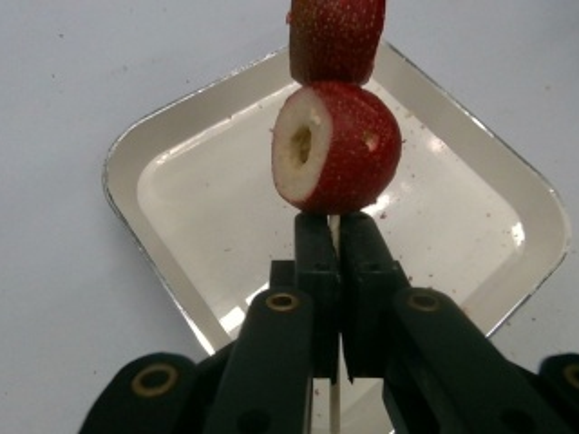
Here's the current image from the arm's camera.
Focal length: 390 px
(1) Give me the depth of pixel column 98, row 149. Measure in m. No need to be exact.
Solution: 0.18
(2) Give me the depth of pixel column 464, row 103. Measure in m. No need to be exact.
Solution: 0.21
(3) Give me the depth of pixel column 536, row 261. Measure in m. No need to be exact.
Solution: 0.16
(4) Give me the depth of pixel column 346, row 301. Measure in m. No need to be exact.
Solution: 0.08
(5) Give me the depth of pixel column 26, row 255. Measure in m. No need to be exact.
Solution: 0.15
